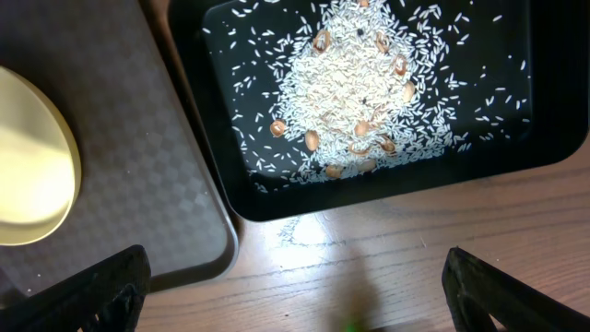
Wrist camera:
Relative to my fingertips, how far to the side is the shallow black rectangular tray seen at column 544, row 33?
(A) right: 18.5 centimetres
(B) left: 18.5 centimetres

(A)

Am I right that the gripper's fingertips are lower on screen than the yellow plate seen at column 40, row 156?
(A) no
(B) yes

(B)

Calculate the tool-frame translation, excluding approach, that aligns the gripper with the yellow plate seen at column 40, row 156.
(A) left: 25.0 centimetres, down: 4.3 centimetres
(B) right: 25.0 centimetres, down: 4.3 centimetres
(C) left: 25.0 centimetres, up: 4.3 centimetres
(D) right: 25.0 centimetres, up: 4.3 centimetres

(A)

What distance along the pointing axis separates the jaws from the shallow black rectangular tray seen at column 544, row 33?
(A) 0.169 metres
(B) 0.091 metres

(A)

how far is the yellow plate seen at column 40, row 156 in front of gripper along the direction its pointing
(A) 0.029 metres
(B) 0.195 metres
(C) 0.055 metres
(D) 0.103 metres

(B)

